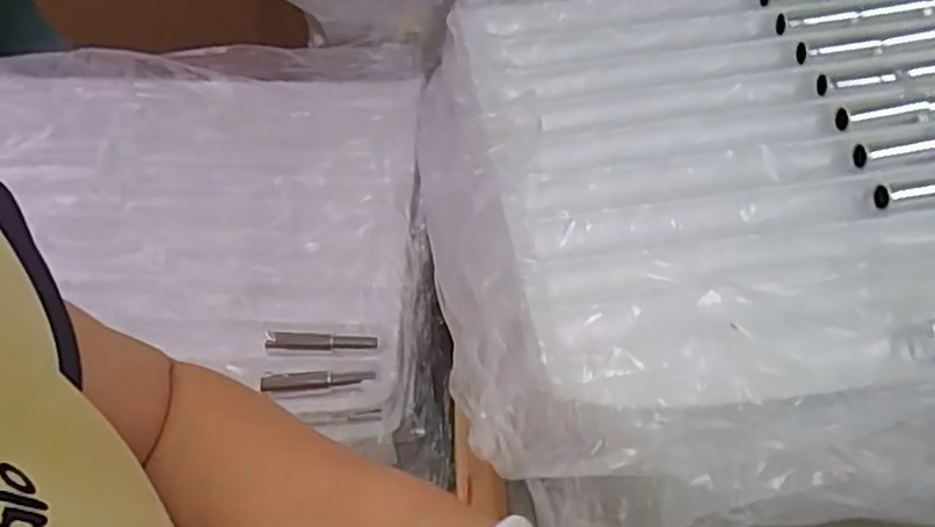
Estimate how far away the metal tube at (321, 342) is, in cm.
51.6
